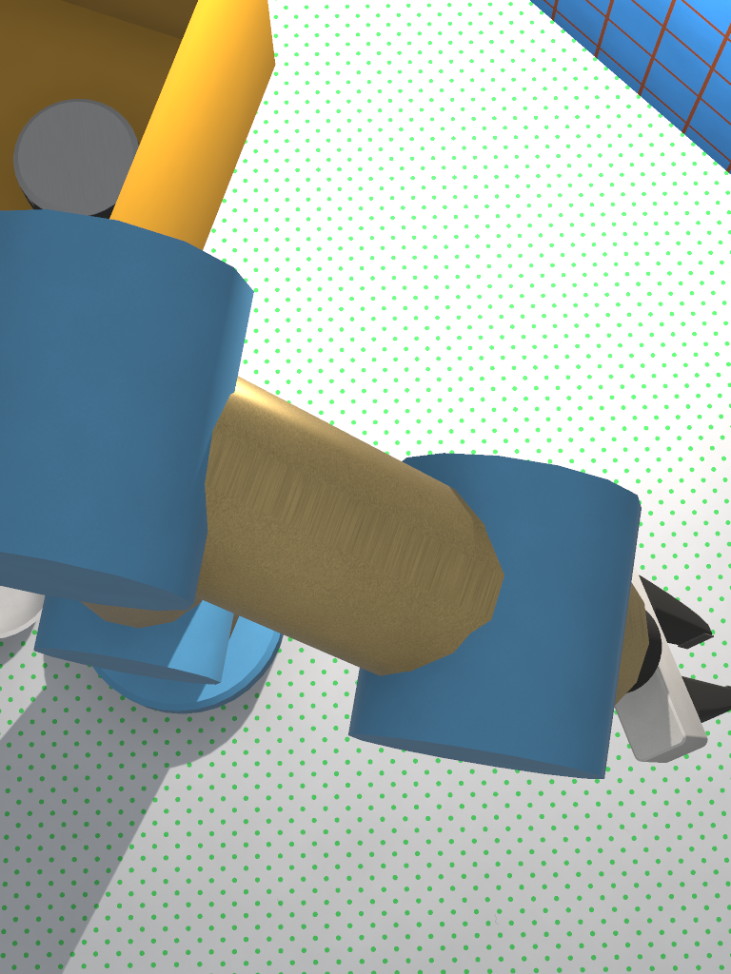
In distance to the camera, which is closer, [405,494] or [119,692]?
[405,494]

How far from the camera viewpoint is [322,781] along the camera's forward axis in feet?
3.389

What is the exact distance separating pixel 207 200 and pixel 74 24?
18.4 cm

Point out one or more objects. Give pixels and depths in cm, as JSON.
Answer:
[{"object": "can", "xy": [74, 157], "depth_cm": 108.1}]

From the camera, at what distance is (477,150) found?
1123 mm

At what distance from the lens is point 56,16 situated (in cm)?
114.1

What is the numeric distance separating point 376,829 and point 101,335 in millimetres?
593

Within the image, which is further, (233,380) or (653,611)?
(653,611)

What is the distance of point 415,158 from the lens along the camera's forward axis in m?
1.121

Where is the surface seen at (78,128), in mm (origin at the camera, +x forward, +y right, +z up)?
(1086, -193, 241)

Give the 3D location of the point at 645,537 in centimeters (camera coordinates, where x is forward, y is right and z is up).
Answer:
(106.6, 18.5, -3.4)

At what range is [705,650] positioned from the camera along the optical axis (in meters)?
1.050

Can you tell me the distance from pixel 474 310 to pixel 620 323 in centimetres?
9.9

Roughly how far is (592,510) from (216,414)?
0.160 metres

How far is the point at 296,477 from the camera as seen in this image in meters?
0.552

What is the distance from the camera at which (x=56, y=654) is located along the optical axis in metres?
0.867

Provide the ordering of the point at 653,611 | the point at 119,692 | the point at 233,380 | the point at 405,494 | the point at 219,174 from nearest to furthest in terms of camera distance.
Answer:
the point at 233,380
the point at 405,494
the point at 653,611
the point at 119,692
the point at 219,174

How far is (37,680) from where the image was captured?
104.7 cm
